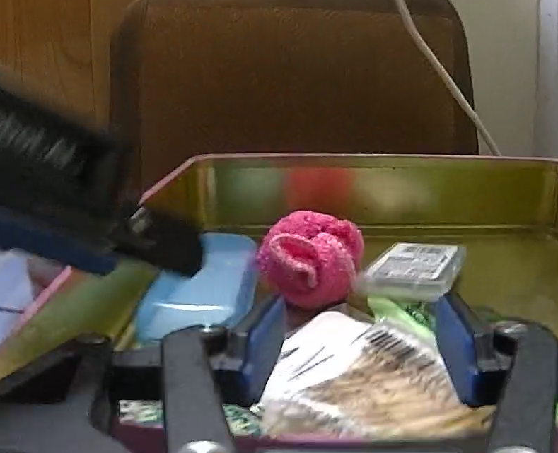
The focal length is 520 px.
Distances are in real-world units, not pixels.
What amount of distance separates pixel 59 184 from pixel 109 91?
48.1cm

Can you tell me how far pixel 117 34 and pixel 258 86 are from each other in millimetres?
161

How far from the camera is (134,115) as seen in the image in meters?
0.514

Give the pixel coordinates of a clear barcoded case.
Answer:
[414,268]

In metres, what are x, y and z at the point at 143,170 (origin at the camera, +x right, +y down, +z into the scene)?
(-0.139, -0.054, 0.523)

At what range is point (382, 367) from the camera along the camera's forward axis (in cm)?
19.7

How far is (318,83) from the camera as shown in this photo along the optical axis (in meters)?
0.496

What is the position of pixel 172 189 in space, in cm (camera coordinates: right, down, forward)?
(-7.4, -2.4, 36.0)

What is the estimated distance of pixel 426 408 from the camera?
0.177 metres

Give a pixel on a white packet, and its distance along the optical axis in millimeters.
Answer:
[333,349], 219 millimeters

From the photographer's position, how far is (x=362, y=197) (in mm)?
415

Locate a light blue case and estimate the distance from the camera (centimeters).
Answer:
(195, 292), 26.8 centimeters

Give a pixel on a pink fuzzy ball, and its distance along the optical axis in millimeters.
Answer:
[310,259], 302 millimeters

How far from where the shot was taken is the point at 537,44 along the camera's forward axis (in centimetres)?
52.3

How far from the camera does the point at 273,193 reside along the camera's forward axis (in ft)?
1.378

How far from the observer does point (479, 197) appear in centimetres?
40.1

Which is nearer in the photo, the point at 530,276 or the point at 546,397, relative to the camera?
the point at 546,397

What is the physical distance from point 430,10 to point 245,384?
1.587 feet

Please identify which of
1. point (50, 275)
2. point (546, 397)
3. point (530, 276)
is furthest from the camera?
point (530, 276)

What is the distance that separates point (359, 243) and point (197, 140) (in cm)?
24.9

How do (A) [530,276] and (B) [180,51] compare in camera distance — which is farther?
(B) [180,51]
